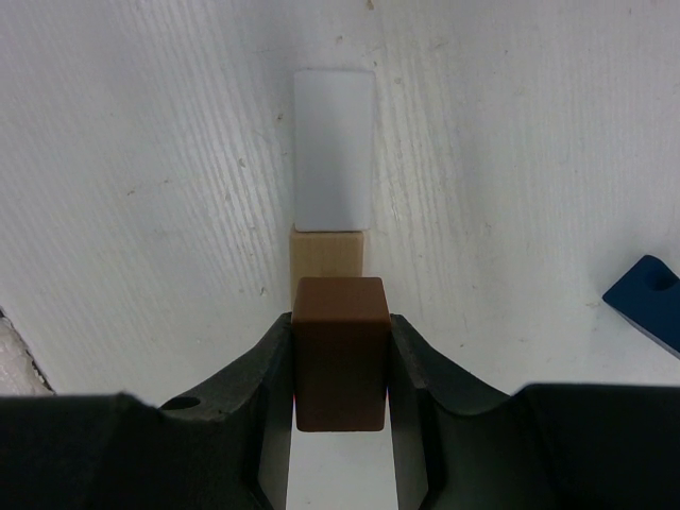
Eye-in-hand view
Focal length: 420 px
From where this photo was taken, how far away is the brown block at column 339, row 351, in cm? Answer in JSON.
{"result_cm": 12.6}

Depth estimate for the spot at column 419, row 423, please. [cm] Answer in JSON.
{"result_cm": 8.0}

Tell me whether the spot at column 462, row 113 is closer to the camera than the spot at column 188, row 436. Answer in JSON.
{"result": false}

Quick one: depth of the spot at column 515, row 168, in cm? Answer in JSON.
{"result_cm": 17.4}

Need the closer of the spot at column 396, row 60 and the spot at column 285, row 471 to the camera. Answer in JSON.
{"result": "spot at column 285, row 471"}

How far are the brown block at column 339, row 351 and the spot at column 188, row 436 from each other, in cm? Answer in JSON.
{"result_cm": 8.1}

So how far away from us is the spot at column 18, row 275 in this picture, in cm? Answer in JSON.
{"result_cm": 17.5}

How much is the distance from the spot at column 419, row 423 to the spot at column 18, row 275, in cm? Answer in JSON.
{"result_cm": 18.3}

